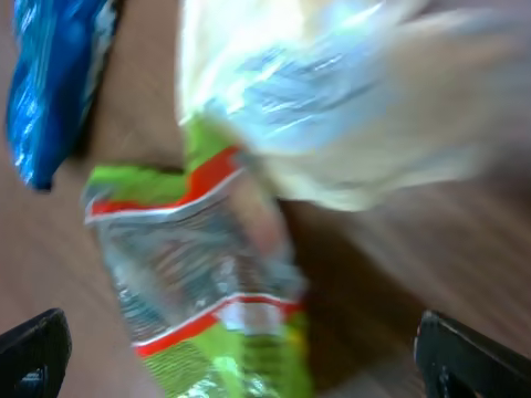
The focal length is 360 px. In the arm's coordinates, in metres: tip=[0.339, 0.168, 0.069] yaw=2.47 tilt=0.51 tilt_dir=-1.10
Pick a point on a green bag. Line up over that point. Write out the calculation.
Green bag: at (211, 299)
Spot straight below the gripper: (320, 240)
Error right in the image ≈ -0.033 m
Error up in the image ≈ -0.018 m
Image right, in the arm's axes = (cos(yaw), sin(yaw)) = (cos(2.47), sin(2.47)) = (-0.783, 0.622)
Image up, in the arm's axes = (-sin(yaw), cos(yaw)) = (-0.622, -0.783)
Move = error right × image right + error up × image up = -0.033 × (-0.783, 0.622) + (-0.018) × (-0.622, -0.783) = (0.037, -0.006) m
Target = tip + move = (0.339, 0.168) + (0.037, -0.006) = (0.376, 0.162) m
Length of the move = √(0.037² + (-0.006)²) = 0.037 m
Already lined up (within 0.02 m)? 0.037 ≥ 0.02, so no
